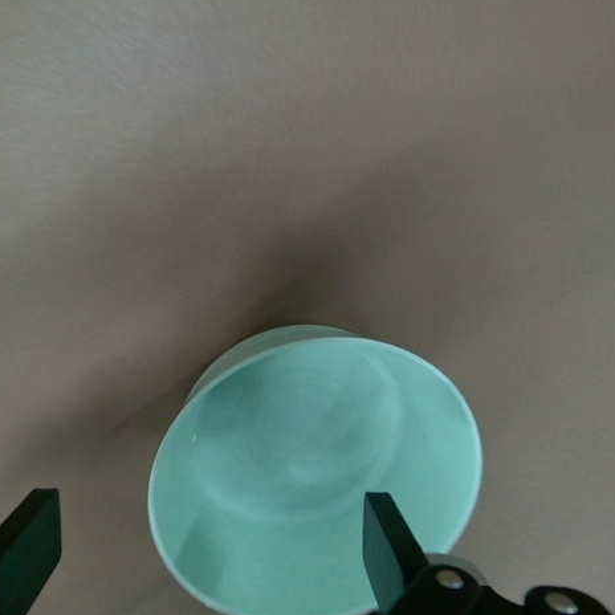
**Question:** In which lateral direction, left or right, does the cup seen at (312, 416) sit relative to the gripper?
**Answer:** Going by the photo, right.

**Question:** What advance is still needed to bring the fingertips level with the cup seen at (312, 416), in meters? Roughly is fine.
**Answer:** Roughly 0.05 meters ahead of the tips.

